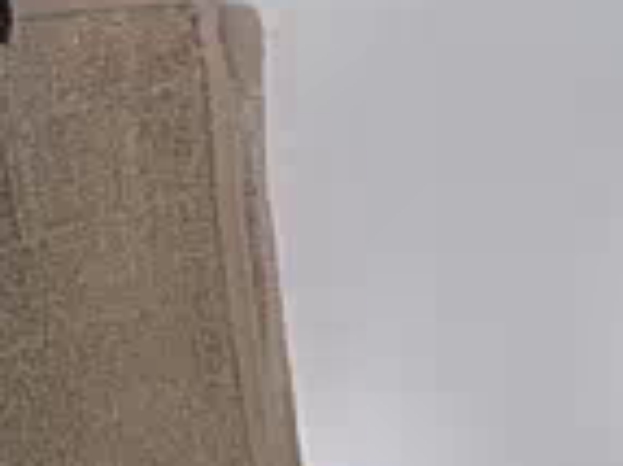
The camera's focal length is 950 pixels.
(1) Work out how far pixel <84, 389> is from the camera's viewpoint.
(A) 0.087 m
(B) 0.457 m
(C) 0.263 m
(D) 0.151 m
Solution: C
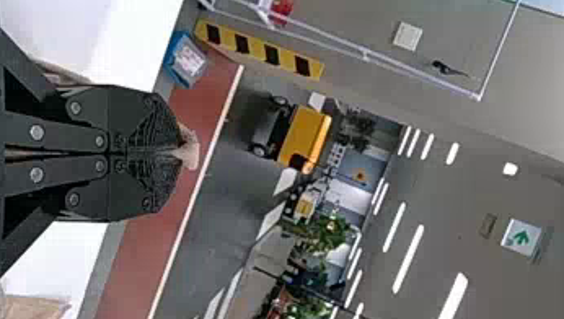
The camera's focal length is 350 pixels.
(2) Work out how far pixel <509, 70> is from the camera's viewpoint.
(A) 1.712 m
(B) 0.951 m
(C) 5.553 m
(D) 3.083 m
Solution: A
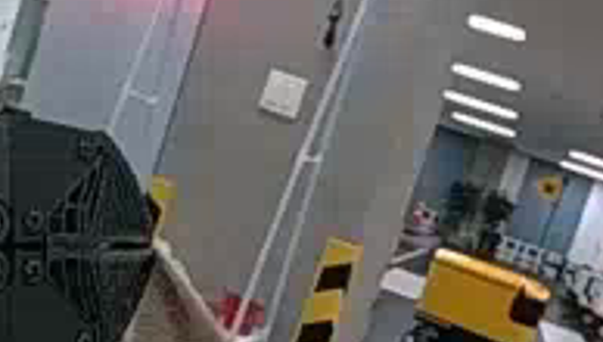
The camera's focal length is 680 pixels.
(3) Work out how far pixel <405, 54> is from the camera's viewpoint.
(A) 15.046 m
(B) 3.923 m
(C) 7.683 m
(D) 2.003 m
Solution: D
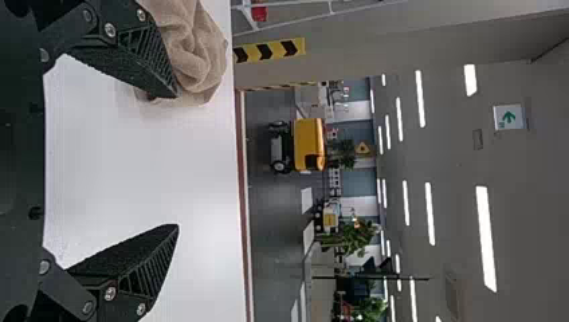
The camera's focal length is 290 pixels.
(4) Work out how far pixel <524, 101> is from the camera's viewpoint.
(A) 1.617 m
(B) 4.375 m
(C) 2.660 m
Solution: C
